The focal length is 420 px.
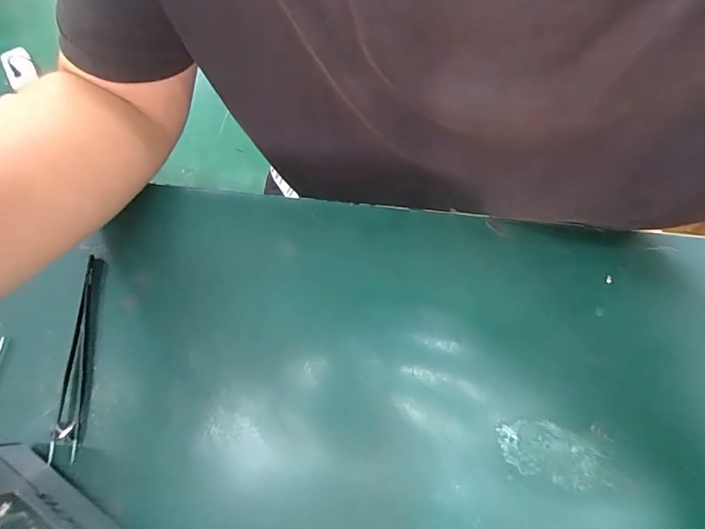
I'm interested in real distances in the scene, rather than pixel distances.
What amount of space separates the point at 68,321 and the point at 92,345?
0.03 meters

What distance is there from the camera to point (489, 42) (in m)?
0.20

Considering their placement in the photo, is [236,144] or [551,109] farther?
[236,144]

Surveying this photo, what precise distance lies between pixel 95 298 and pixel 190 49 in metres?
0.18

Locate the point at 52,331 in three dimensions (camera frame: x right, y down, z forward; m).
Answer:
(-0.208, 0.046, 0.292)

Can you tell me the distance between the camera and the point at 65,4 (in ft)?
0.86

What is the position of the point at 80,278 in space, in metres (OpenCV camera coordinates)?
(-0.195, 0.010, 0.300)

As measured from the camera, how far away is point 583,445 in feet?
0.83

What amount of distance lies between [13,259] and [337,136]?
22.0cm

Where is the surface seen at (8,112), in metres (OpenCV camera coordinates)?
(-0.204, -0.090, 0.249)

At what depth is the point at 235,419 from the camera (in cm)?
26.9

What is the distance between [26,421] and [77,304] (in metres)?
0.08

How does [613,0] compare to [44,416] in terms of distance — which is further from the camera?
[44,416]

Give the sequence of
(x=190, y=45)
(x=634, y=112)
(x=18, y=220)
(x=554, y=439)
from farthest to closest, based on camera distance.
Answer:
1. (x=190, y=45)
2. (x=554, y=439)
3. (x=18, y=220)
4. (x=634, y=112)

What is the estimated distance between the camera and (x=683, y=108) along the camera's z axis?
176 millimetres

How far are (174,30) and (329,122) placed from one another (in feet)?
0.38

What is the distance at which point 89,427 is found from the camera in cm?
26.9

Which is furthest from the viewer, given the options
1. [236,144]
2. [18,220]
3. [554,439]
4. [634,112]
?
[236,144]

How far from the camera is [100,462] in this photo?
26.3cm

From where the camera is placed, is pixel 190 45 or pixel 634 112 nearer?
pixel 634 112

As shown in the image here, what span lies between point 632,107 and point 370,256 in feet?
0.60

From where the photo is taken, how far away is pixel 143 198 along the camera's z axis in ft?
1.05

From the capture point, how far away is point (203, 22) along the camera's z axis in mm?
264
